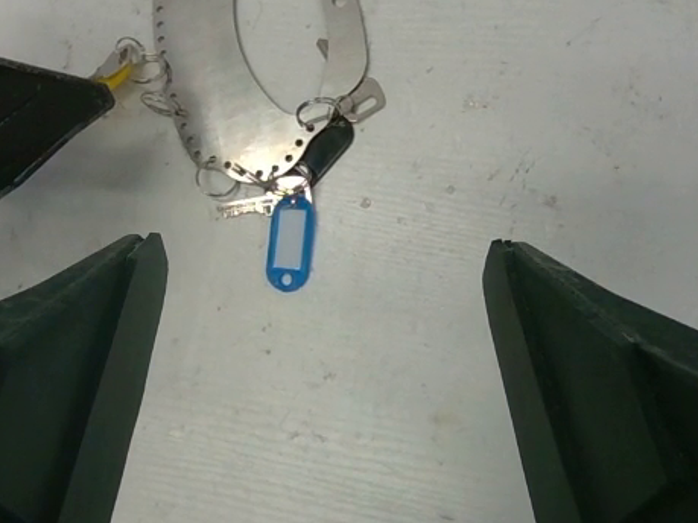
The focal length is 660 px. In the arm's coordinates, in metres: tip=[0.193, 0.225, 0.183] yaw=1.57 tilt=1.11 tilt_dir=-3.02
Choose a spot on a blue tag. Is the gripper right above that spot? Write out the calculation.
Blue tag: at (294, 212)
Going straight down, the gripper lands at: (414, 289)
Error right in the image ≈ -0.061 m
Error up in the image ≈ 0.039 m
Image right, in the arm's axes = (cos(yaw), sin(yaw)) = (cos(1.57), sin(1.57)) = (0.001, 1.000)
Image up, in the arm's axes = (-sin(yaw), cos(yaw)) = (-1.000, 0.001)
Move = error right × image right + error up × image up = -0.061 × (0.001, 1.000) + 0.039 × (-1.000, 0.001) = (-0.039, -0.061) m
New position = tip + move = (0.193, 0.225) + (-0.039, -0.061) = (0.154, 0.164) m
Length of the move = √((-0.039)² + (-0.061)²) = 0.072 m
Lined up (within 0.02 m)? 0.072 ≥ 0.02, so no
